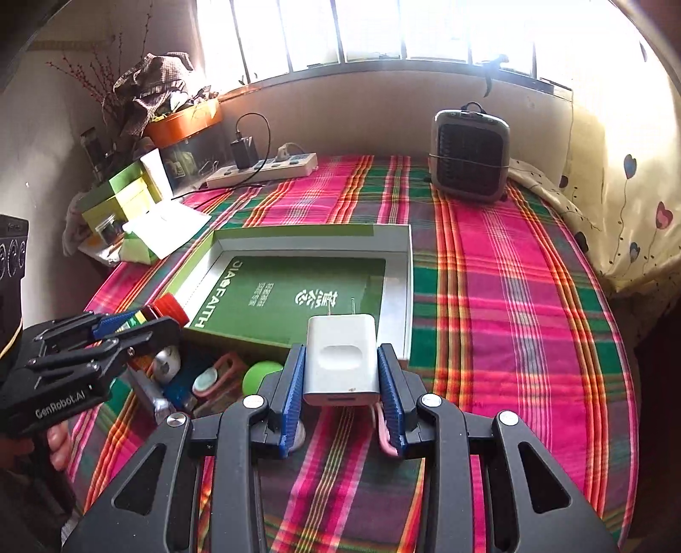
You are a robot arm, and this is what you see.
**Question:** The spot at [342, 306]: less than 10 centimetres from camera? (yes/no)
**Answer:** No

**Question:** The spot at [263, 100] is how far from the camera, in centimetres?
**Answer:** About 55.0 centimetres

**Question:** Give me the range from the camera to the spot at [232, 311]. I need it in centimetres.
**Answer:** About 25.0 centimetres

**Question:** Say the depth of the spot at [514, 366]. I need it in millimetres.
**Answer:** About 169 millimetres

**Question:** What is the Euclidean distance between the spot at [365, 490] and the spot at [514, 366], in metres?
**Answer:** About 0.147 metres

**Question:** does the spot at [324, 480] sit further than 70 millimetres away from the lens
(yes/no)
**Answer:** Yes

